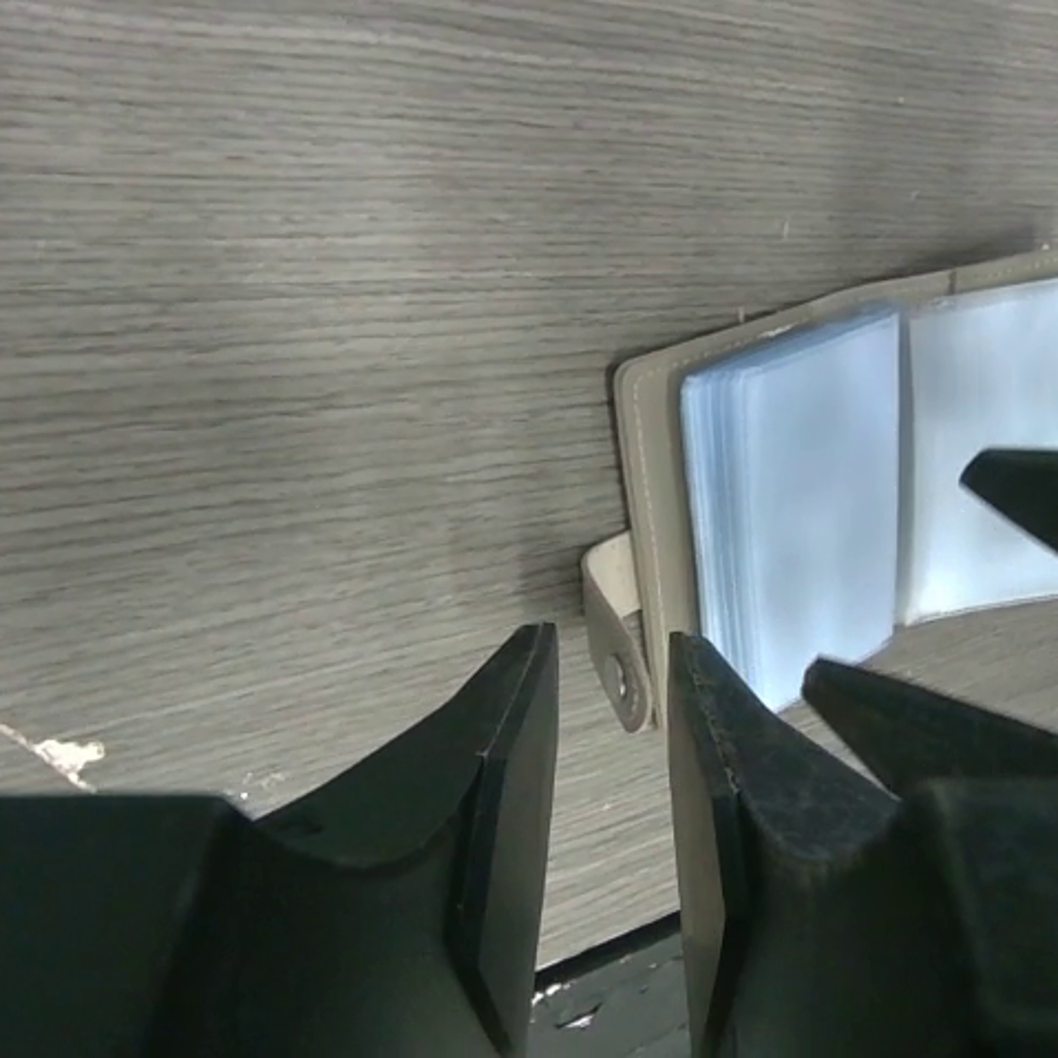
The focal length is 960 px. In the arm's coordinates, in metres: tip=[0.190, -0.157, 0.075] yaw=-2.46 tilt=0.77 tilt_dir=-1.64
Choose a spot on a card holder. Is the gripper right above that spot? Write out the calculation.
Card holder: pixel (641, 566)
Going straight down, the gripper lands at: (438, 533)
Error right in the picture ≈ 0.050 m
Error up in the picture ≈ -0.018 m
Picture right, in the arm's axes = (cos(yaw), sin(yaw)) = (cos(-2.46), sin(-2.46)) = (-0.777, -0.630)
Picture up, in the arm's axes = (-sin(yaw), cos(yaw)) = (0.630, -0.777)
Move = error right * picture right + error up * picture up = 0.050 * (-0.777, -0.630) + (-0.018) * (0.630, -0.777) = (-0.050, -0.018) m
Target = tip + move = (0.190, -0.157) + (-0.050, -0.018) = (0.140, -0.175) m
Length of the move = sqrt((-0.050)^2 + (-0.018)^2) = 0.053 m
Lined up (within 0.02 m)? 0.053 >= 0.02, so no
